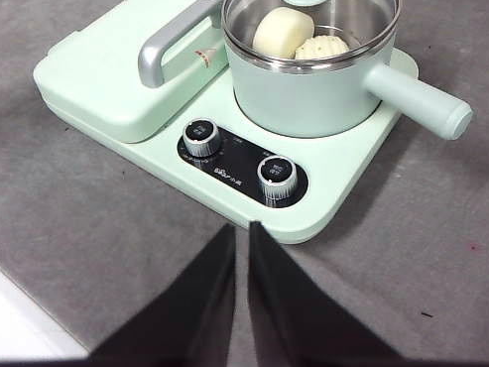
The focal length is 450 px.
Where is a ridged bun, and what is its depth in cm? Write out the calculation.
Pixel: (323, 47)
Edges: (296, 51), (345, 43)
Size in the image = sqrt((345 - 296)^2 + (51 - 43)^2) = 50 px
Physical size ≈ 4.5 cm
Depth = focal length * physical size / size in the image = 450 * 4.5 / 50 = 40.5 cm
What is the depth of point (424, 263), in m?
0.380
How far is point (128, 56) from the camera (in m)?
0.475
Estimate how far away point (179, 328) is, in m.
0.074
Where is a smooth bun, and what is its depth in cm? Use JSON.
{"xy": [282, 31], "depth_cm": 41.4}
